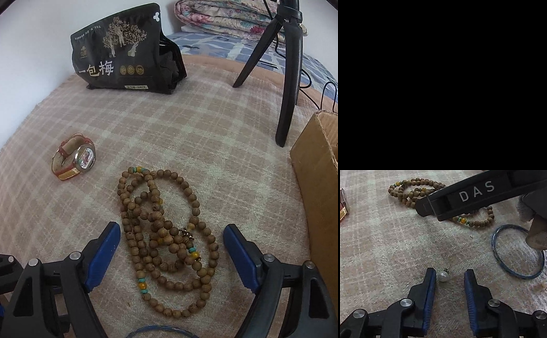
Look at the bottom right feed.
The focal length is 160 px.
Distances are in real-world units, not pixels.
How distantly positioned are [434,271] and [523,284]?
0.087m

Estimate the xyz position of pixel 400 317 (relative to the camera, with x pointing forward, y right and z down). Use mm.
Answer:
(68, -21, 31)

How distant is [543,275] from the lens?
14.4 cm

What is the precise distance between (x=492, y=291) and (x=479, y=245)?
0.158 feet

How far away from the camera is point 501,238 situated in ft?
0.532

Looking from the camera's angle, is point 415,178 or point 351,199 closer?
point 351,199

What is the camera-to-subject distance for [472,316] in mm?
80

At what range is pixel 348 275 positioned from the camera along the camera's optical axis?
0.378 ft

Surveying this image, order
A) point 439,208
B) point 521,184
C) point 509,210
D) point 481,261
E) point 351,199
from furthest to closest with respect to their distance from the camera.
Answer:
point 509,210 > point 351,199 > point 481,261 > point 439,208 > point 521,184

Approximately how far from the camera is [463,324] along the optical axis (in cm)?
11.0

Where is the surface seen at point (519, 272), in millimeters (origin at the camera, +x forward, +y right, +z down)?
(142, 75, 20)

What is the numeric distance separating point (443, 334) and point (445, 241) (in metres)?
0.085

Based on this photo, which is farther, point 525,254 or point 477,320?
point 525,254

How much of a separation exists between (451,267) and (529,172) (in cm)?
9.7

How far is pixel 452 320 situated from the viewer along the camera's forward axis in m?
0.111

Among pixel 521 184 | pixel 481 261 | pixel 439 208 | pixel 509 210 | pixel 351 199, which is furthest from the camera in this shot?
pixel 509 210

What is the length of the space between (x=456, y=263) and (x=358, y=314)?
9.3 cm

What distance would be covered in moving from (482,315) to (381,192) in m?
0.180

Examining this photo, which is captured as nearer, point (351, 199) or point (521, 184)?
point (521, 184)

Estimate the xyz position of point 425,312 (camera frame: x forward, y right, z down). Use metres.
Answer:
(0.078, -0.009, 0.031)

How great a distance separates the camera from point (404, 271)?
0.415 ft

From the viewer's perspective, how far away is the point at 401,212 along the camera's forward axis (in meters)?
0.163

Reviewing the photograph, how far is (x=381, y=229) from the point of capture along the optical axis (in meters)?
0.146
